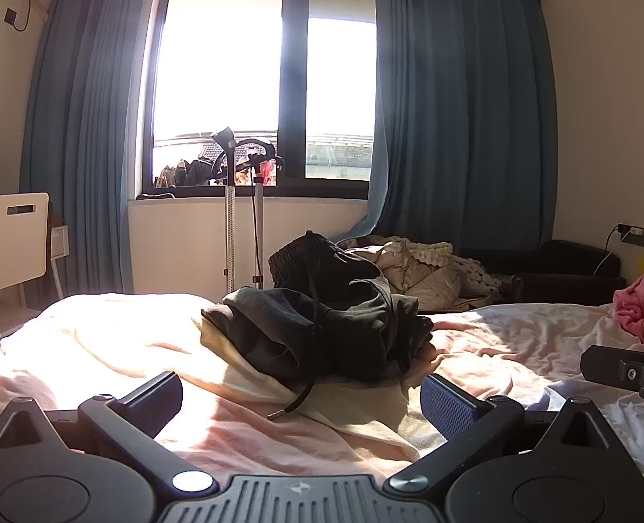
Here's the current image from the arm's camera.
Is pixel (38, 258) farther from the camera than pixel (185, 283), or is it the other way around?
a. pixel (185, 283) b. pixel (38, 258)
a
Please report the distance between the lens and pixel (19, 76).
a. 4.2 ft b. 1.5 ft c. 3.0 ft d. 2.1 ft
a
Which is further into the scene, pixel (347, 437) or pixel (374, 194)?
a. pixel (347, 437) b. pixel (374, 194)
b
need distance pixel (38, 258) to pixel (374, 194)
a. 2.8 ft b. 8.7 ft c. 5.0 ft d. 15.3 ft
c
